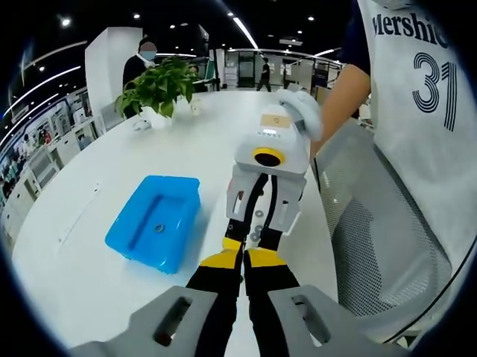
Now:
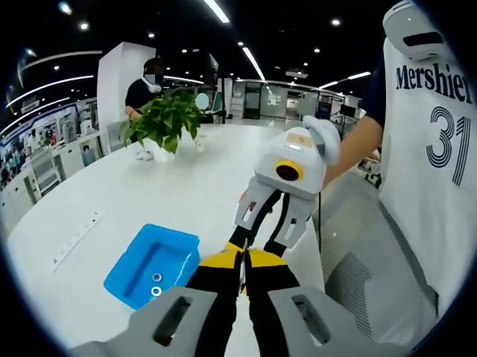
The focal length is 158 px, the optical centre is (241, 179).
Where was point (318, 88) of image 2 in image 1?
[314, 56]
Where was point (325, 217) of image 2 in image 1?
[323, 167]
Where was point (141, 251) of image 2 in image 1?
[142, 204]
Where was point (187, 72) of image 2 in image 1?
[177, 47]
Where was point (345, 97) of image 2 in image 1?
[342, 65]
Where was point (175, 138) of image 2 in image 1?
[171, 102]
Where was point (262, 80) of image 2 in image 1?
[255, 49]
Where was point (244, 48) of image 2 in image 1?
[234, 18]
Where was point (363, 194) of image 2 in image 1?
[359, 140]
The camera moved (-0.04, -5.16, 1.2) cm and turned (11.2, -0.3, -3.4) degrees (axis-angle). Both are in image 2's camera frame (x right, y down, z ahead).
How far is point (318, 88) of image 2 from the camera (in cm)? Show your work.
Match in image 1: (314, 56)
Lens distortion: too large to triangulate
Depth by eye: about 495.9 cm
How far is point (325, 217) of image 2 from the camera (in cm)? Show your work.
Match in image 1: (323, 167)
Lens distortion: too large to triangulate
Depth by eye: about 36.2 cm
